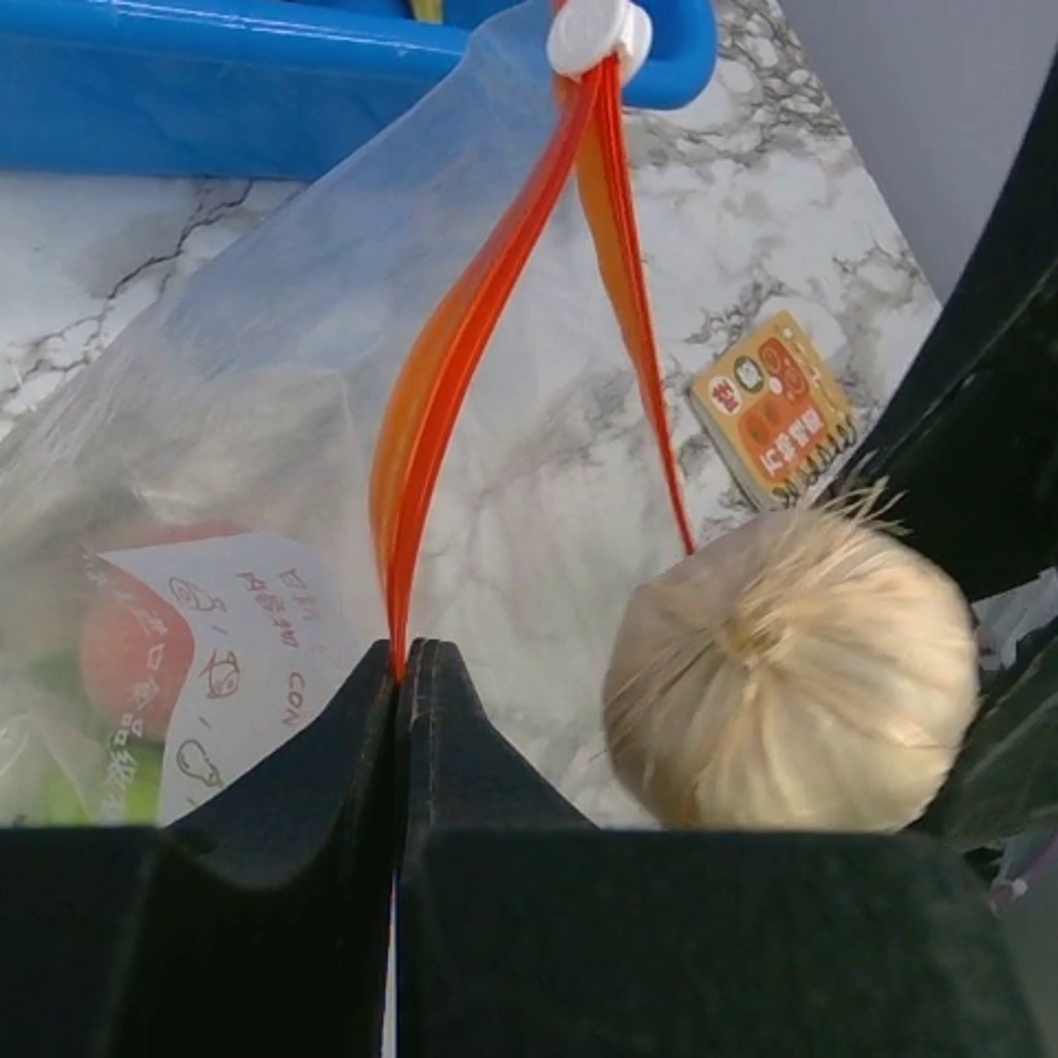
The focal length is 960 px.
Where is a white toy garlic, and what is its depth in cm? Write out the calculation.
Pixel: (792, 671)
Edge pixels: (611, 663), (975, 663)
Size in pixels = 975 - 611 = 364 px
True size ~ 4.4 cm
Depth = focal length * true size / size in pixels = 960 * 4.4 / 364 = 11.6 cm
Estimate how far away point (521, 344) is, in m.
0.45
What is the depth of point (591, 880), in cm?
3.3
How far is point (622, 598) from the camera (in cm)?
45.2
